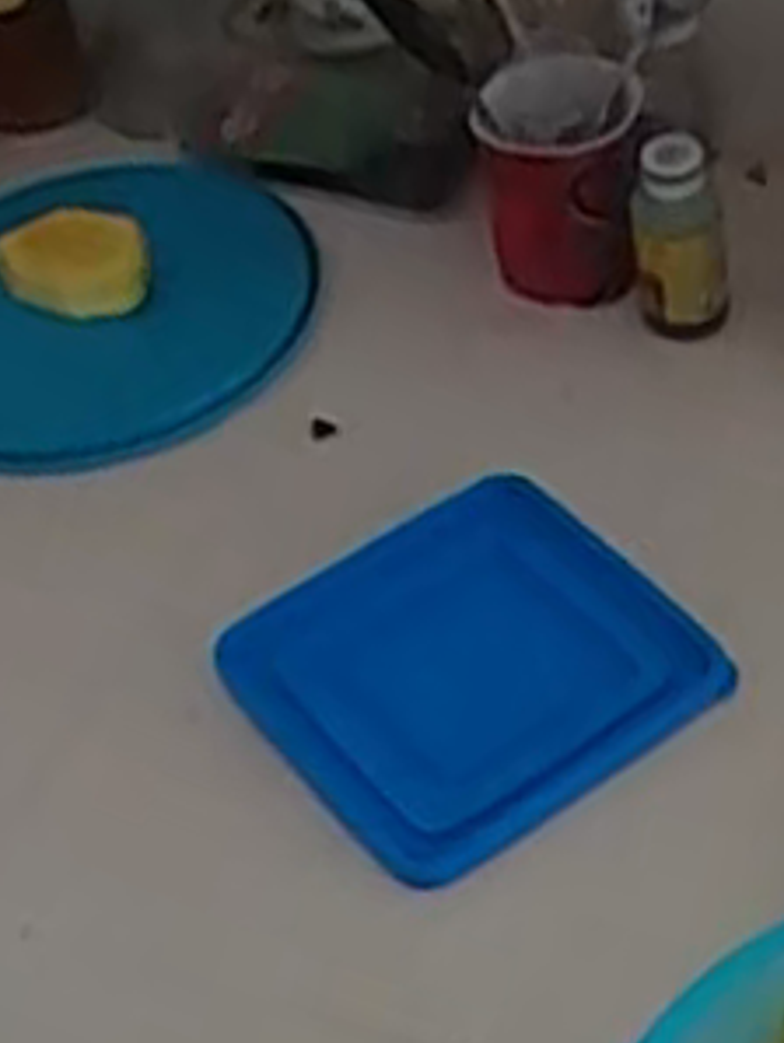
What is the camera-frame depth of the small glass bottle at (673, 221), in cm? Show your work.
Edges: (669, 130), (688, 339)
Physical span across the view: about 8.3 cm
Apparent span = sqrt((688 - 669)^2 + (339 - 130)^2) = 210 px
Focal length: about 2150 px
Depth = focal length * physical span / apparent span = 2150 * 8.3 / 210 = 85.0 cm
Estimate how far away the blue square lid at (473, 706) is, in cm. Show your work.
Edges: (304, 786), (629, 561)
Physical span across the view: about 13.8 cm
Apparent span = sqrt((629 - 304)^2 + (786 - 561)^2) = 395 px
Depth = focal length * physical span / apparent span = 2150 * 13.8 / 395 = 75.1 cm
